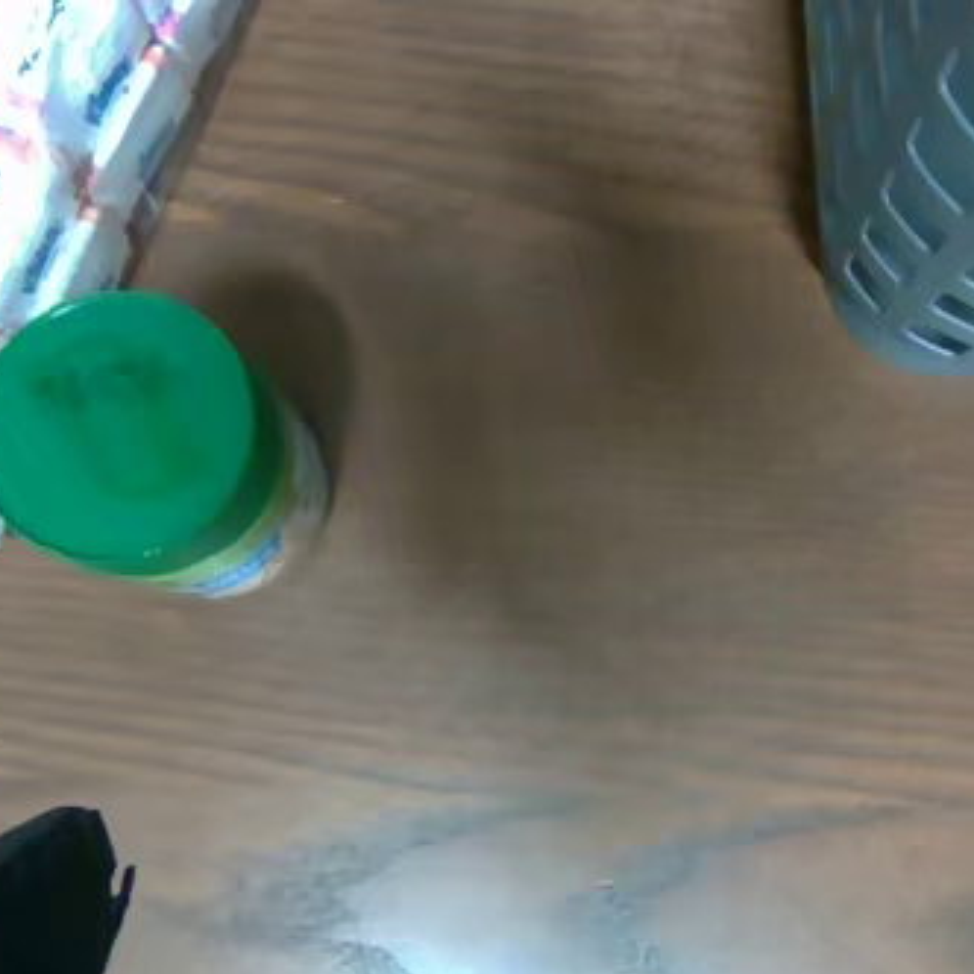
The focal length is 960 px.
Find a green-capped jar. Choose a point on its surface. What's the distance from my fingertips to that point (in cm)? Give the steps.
Where the fingertips would meet: at (565, 868), depth ≈ 9.5 cm
Green-capped jar: at (145, 453), depth ≈ 22.2 cm
Forward = object depth - fingertip depth = 22.2 - 9.5 = 12.7 cm
Right of the fingertips ≈ -10.0 cm
Down from the fingertips ≈ -5.2 cm
Total distance = √(forward² + right² + down²) = √(12.7² + (-10.0)² + (-5.2)²) = 17.0 cm
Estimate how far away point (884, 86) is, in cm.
21.3
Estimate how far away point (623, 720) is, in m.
0.30
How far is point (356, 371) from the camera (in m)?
0.31
